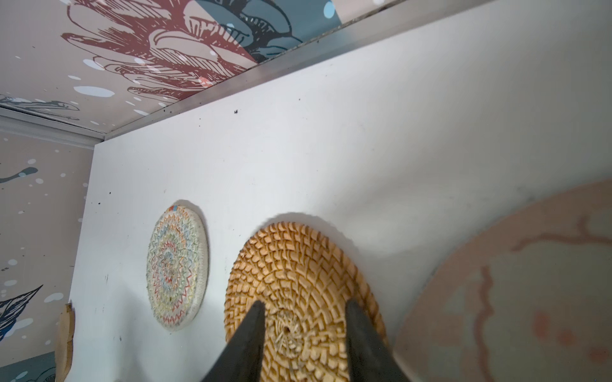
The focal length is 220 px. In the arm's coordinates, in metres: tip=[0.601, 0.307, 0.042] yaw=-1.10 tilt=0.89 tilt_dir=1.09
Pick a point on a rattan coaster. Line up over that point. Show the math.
Rattan coaster: at (298, 298)
Where the gripper would land: (321, 301)
Gap right in the picture ~ -0.013 m
Gap up in the picture ~ 0.000 m
Picture right, in the arm's axes = (cos(yaw), sin(yaw)) = (cos(-1.10), sin(-1.10)) = (0.454, -0.891)
Picture up, in the arm's axes = (-sin(yaw), cos(yaw)) = (0.891, 0.454)
Move = gap right * picture right + gap up * picture up = -0.013 * (0.454, -0.891) + 0.000 * (0.891, 0.454) = (-0.006, 0.012) m
Target = tip + move = (0.601, 0.307) + (-0.006, 0.012) = (0.595, 0.319) m
Distance to move = sqrt((-0.006)**2 + 0.012**2) = 0.013 m
Already lined up (within 0.02 m)? 0.013 < 0.02, so yes
